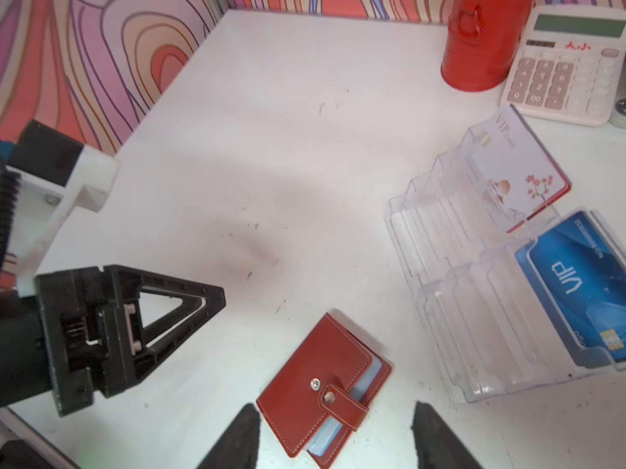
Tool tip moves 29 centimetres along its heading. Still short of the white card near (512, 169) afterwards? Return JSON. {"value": false}
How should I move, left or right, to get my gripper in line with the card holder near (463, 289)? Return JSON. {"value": "right"}
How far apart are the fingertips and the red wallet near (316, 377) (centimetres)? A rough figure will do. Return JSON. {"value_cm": 18}
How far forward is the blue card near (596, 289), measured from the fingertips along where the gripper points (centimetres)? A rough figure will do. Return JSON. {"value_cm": 9}
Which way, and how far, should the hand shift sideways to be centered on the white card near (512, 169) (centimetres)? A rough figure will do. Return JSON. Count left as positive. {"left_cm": -15}
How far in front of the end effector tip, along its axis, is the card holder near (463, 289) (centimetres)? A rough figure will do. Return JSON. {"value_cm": 19}
